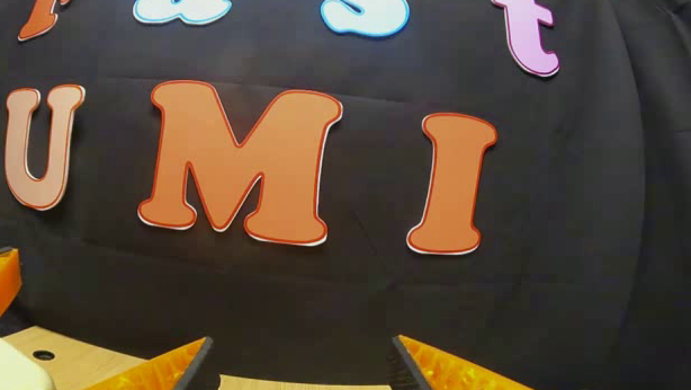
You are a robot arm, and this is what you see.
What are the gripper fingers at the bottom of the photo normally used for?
They are used for grasping and holding objects.
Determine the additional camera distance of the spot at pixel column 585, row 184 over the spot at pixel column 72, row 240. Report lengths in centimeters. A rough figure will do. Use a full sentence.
The spot at pixel column 585, row 184 is more remote from the camera than the spot at pixel column 72, row 240 by 16 centimetres.
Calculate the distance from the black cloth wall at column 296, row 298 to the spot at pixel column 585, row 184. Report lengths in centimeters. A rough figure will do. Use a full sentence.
From the black cloth wall at column 296, row 298 to the spot at pixel column 585, row 184 it is 76 centimetres.
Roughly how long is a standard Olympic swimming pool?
50 metres
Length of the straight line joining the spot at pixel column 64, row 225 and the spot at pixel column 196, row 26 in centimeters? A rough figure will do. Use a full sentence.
Measured in 3D, the distance from the spot at pixel column 64, row 225 to the spot at pixel column 196, row 26 is 57 centimetres.
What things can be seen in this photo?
Cut-out letters, black cloth, gripper fingers, wooden surface
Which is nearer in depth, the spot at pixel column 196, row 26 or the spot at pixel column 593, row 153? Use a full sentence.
The nearer to the camera, of the spot at pixel column 196, row 26 and the spot at pixel column 593, row 153, is the spot at pixel column 196, row 26.
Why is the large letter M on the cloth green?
The large letter M isn't green; it's orange.
